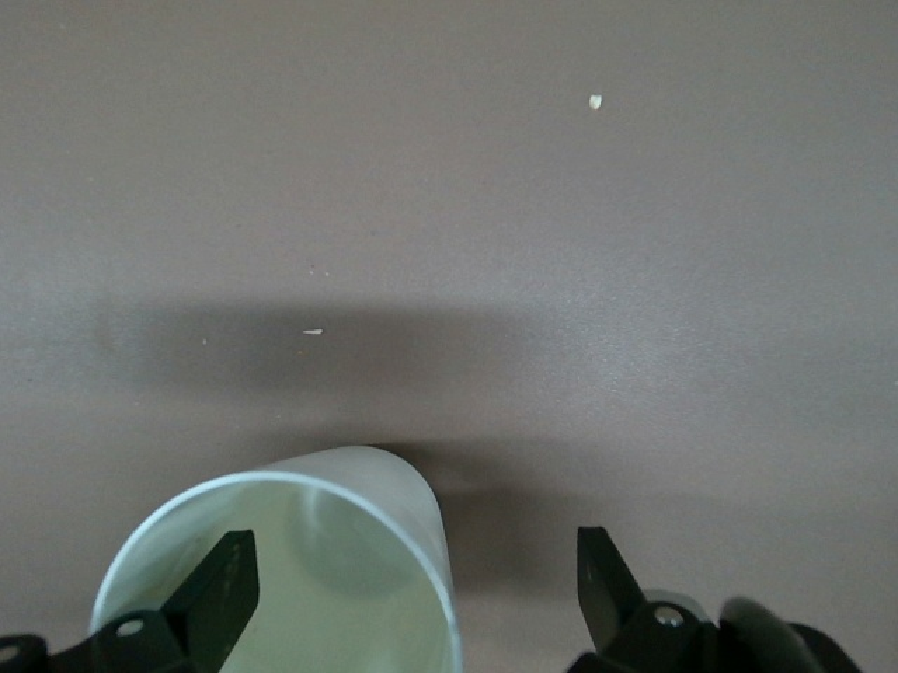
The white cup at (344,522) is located 0.04 metres from the end effector's fingertips.
